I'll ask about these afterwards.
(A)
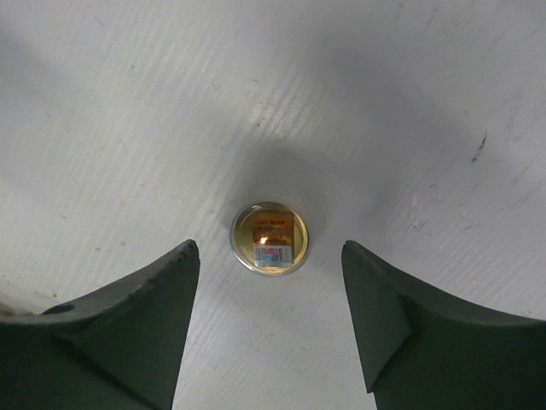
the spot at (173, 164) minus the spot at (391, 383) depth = 7.8 cm
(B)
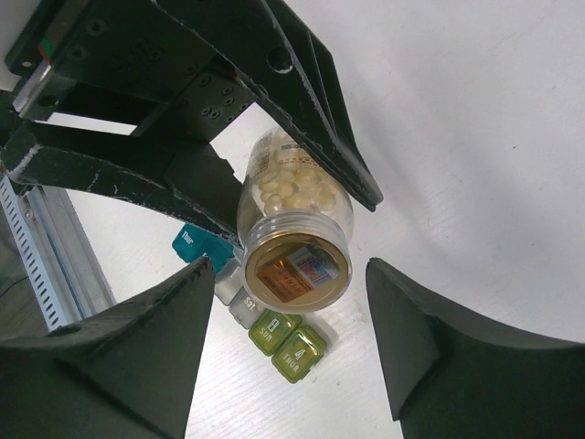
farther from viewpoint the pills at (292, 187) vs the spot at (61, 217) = the spot at (61, 217)
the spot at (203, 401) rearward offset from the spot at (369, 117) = 5.5 cm
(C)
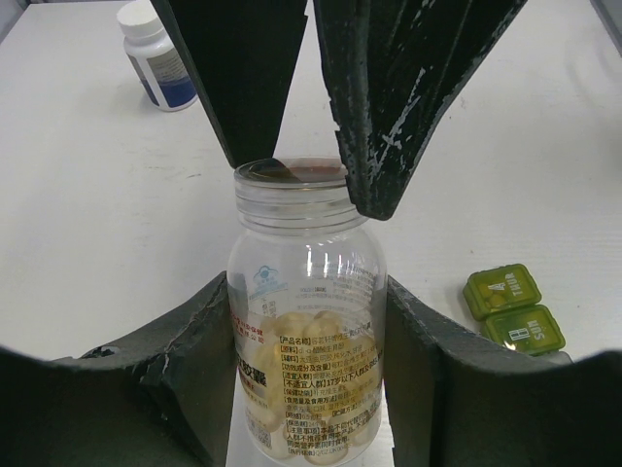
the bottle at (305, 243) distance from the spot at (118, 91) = 39.2 cm
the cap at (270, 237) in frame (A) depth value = 16.3 cm
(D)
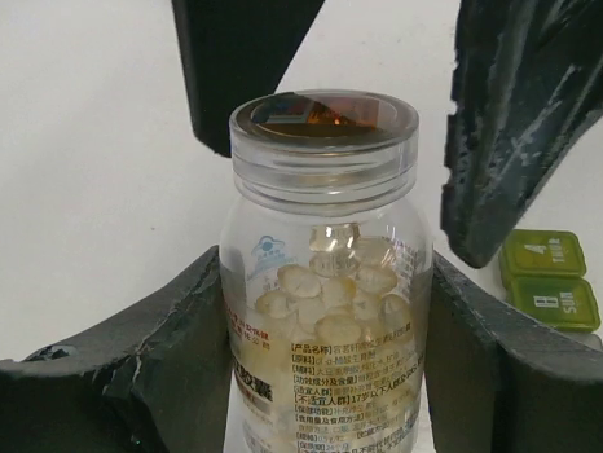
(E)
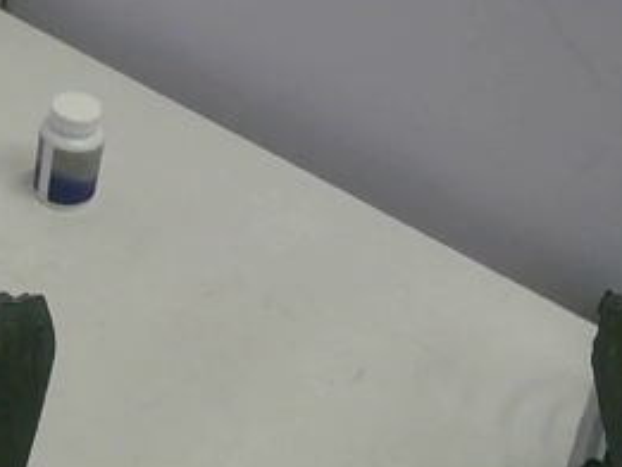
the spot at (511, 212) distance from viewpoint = 88.1 cm
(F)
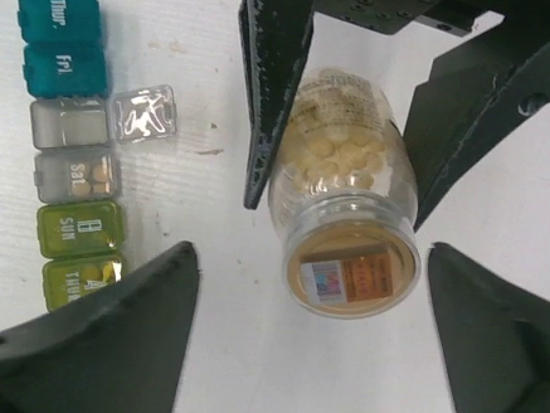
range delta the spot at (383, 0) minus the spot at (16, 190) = -13.3 cm
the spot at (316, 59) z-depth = 32.3 cm
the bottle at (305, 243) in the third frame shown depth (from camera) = 10.4 cm
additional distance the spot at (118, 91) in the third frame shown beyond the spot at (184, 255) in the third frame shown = 10.3 cm
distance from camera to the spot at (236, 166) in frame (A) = 16.2 cm
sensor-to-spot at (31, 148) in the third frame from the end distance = 36.7 cm
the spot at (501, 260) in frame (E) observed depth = 91.0 cm
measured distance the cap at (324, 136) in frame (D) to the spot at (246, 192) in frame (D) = 2.0 cm
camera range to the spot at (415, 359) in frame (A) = 7.3 cm
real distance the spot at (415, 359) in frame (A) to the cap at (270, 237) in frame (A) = 9.8 cm
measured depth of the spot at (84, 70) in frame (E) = 91.9 cm
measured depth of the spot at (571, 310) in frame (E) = 90.4 cm
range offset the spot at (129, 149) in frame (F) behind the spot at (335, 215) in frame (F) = 16.7 cm
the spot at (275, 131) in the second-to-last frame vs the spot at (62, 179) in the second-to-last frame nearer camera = the spot at (62, 179) in the second-to-last frame
